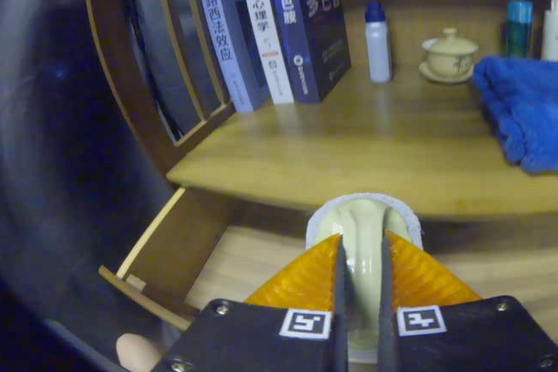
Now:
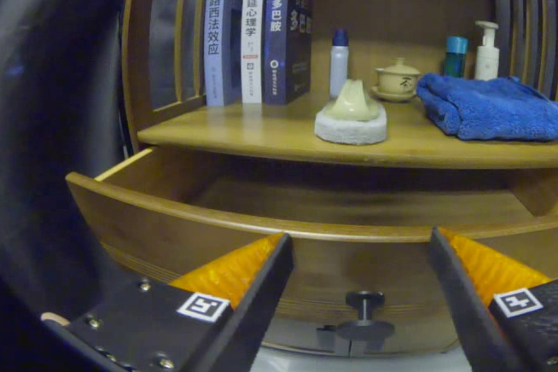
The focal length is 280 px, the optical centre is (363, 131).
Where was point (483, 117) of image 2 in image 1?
[554, 149]
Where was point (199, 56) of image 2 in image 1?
[213, 63]
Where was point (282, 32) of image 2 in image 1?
[299, 23]
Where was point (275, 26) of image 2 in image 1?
[289, 17]
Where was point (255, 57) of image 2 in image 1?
[275, 54]
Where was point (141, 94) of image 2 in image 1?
[154, 132]
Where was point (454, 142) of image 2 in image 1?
[516, 177]
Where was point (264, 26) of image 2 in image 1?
[276, 18]
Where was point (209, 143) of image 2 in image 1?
[235, 191]
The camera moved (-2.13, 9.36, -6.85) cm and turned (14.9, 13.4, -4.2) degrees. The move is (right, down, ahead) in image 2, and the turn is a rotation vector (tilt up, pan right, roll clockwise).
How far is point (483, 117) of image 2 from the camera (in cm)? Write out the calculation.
Same point in image 1: (554, 149)
Lens distortion: too large to triangulate
Estimated depth ≈ 27.3 cm
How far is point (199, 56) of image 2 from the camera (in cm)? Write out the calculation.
Same point in image 1: (213, 63)
Lens distortion: too large to triangulate
Estimated depth ≈ 36.4 cm
